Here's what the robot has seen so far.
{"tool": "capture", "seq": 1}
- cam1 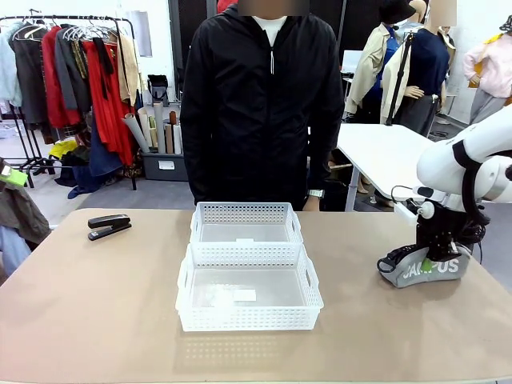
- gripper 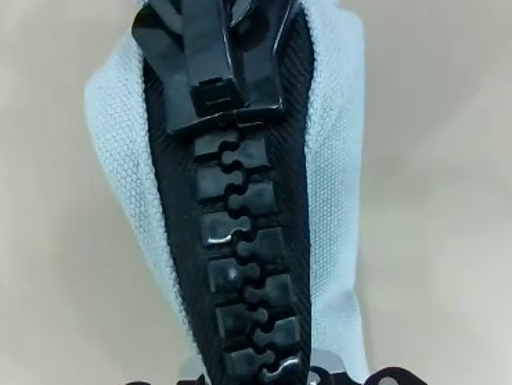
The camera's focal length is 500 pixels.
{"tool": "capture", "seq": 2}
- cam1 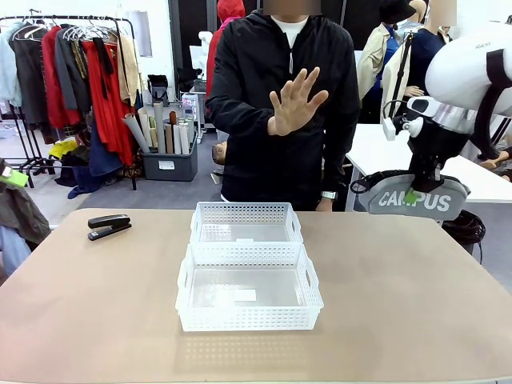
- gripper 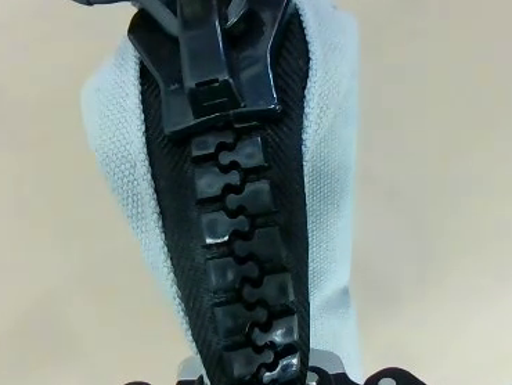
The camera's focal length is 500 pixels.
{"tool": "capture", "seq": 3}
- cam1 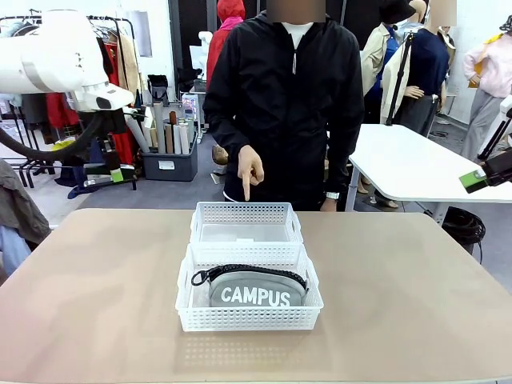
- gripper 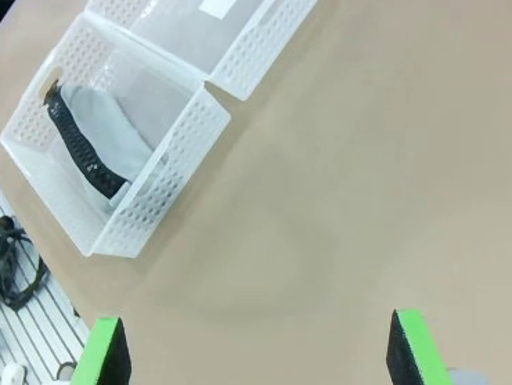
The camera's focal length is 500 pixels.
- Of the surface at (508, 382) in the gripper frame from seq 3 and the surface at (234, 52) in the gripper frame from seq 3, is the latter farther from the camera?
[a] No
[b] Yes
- b
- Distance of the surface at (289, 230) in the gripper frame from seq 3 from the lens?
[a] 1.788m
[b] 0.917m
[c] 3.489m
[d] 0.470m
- d
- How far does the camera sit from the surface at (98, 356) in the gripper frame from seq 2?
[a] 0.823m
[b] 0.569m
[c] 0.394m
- c
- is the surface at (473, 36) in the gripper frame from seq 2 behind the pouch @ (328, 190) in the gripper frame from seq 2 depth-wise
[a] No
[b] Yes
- b
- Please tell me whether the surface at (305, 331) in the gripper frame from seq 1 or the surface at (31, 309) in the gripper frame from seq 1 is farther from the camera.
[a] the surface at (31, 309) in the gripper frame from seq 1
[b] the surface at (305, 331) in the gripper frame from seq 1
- a
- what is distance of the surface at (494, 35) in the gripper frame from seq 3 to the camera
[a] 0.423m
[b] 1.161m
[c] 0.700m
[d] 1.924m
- a
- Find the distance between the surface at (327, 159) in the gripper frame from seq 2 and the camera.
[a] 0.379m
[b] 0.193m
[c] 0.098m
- c
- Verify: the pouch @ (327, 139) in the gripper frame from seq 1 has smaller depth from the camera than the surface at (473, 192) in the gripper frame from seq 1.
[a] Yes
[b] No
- a
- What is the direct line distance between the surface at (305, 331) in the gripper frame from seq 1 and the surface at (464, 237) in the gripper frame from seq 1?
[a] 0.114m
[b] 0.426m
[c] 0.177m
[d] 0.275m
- a
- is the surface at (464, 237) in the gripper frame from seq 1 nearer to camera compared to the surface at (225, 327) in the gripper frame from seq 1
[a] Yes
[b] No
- b
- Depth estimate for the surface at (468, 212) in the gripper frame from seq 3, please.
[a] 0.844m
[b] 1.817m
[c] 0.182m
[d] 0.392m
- d
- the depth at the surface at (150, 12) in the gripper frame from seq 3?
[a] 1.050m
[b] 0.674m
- b
